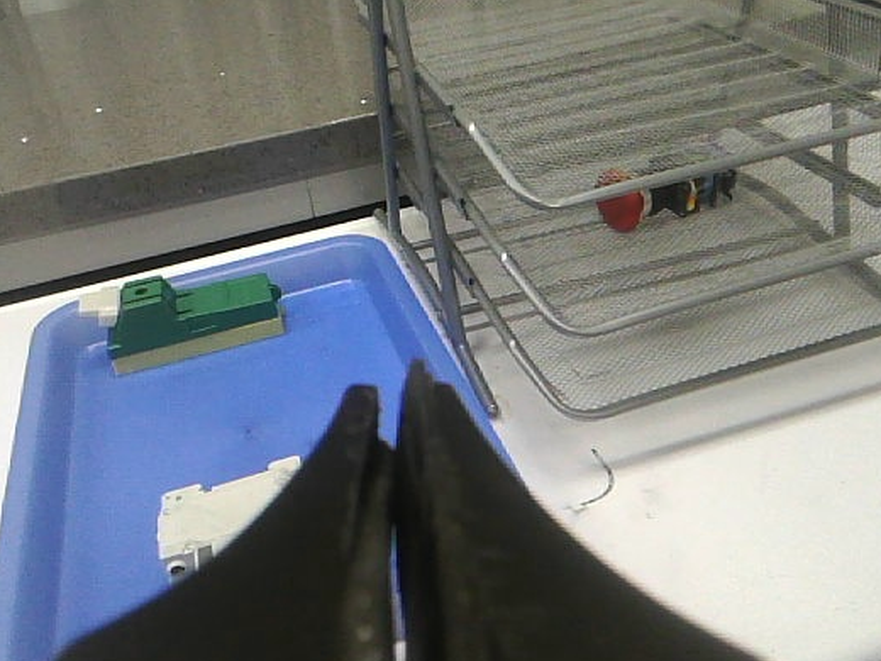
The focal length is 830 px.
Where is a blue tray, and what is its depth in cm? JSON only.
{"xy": [105, 443], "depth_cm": 52.3}
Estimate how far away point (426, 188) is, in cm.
50.4
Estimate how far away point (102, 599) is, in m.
0.420
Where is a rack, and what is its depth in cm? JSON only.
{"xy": [558, 87], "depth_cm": 53.7}
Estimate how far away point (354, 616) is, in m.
0.067
